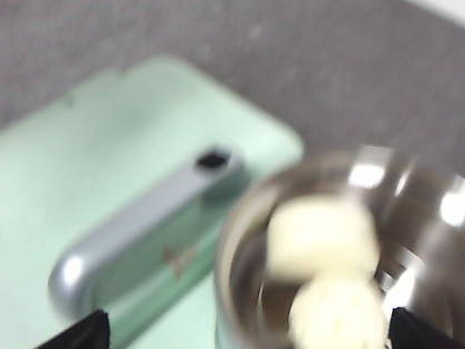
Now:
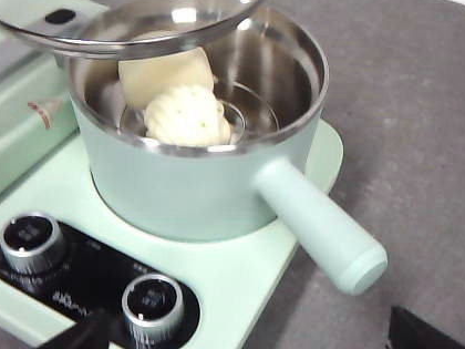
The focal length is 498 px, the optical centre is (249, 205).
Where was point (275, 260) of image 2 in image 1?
out of view
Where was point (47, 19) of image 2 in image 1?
[196, 163]
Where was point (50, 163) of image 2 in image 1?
[173, 314]
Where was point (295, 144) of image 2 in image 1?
out of view
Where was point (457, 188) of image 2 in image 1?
out of view
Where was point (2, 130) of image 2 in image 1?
[131, 288]
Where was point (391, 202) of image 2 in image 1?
out of view
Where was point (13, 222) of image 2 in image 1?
out of view
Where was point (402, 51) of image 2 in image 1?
out of view
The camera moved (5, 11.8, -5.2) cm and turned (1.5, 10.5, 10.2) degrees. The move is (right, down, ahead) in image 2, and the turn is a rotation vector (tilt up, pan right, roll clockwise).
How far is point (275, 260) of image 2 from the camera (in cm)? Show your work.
Match in image 1: out of view, so can't triangulate
Depth: about 31.5 cm
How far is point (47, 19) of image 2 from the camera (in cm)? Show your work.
Match in image 1: (196, 163)
Lens distortion: small
Without the rotation = (196, 163) rotated by (-1.5, -10.5, -10.2) degrees = (96, 193)
Disparity in y = 193 - 19 = 174 px
Pixels from centre = 193 - 205 = -12 px
Depth = (focal length * move down - pixels from centre * move ahead) / disparity = (498 * 11.8 - (-12) * (-5.2)) / 174 = (5876.4 - 62.4) / 174 = 5814 / 174 = 33.4 cm
